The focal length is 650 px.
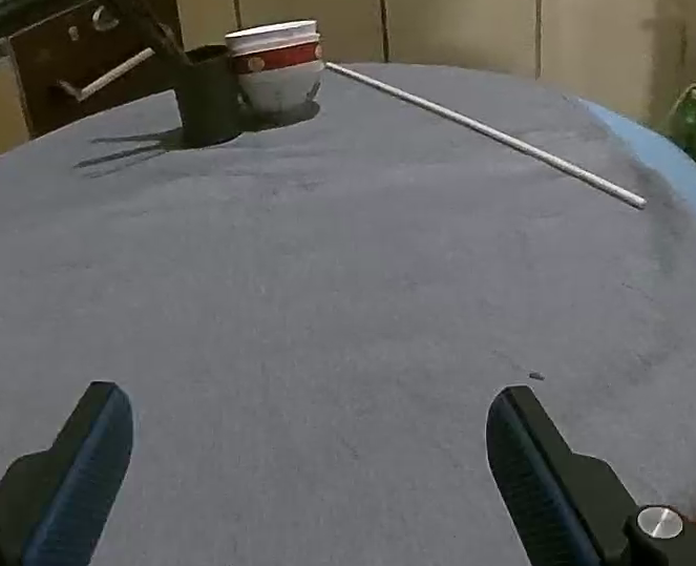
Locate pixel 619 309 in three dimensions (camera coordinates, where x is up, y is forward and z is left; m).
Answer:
(-0.022, 0.444, -0.199)

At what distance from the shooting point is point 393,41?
5.610 ft

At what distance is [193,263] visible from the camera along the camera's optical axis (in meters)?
0.537

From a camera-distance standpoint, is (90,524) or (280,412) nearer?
(90,524)

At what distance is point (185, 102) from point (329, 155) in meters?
0.188

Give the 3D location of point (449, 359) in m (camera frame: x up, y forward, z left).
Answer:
(-0.051, 0.421, -0.067)

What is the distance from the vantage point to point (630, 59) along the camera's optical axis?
159.2 centimetres

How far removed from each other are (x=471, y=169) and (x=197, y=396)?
0.370 metres

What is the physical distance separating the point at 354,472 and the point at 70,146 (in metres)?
0.625

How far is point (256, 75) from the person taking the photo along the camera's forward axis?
0.723m

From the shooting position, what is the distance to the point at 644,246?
1.654ft

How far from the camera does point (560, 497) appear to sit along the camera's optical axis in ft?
0.306

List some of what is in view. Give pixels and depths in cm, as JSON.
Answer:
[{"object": "long white rod", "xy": [488, 132], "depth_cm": 70.3}]

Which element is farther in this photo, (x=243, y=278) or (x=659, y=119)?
(x=659, y=119)

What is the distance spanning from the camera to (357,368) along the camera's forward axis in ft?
1.387

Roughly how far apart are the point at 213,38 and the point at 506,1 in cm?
81.6

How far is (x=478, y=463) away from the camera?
13.80 inches
